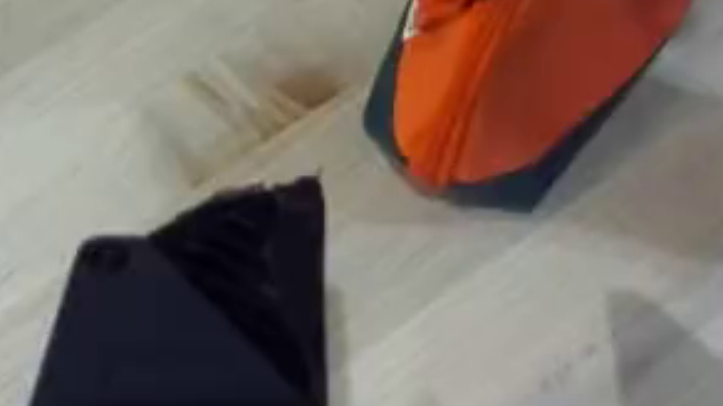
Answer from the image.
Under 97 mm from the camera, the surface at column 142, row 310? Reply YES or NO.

NO

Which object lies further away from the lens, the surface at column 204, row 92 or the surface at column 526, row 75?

the surface at column 204, row 92

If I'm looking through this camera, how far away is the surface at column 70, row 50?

378 mm

